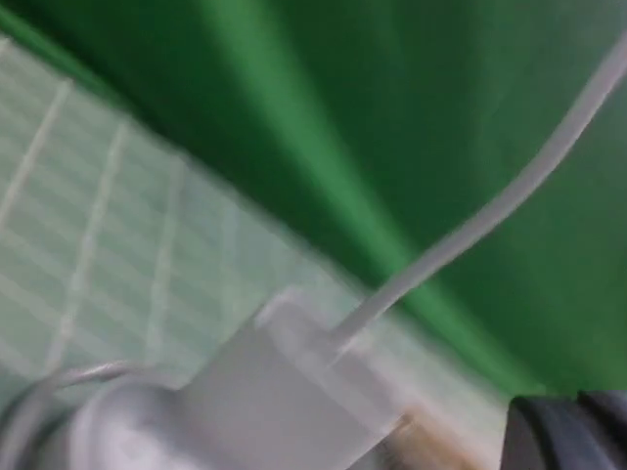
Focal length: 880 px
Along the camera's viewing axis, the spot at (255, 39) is 625 mm out.
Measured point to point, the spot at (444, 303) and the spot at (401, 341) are 54 mm apart.
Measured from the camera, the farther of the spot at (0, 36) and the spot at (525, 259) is the spot at (525, 259).
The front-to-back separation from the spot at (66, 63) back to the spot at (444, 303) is 127 mm.
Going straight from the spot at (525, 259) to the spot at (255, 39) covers 282 mm.
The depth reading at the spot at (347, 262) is 704 mm.
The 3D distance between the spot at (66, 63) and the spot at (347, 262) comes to 264 mm.
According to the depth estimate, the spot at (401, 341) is 714 mm from the camera.
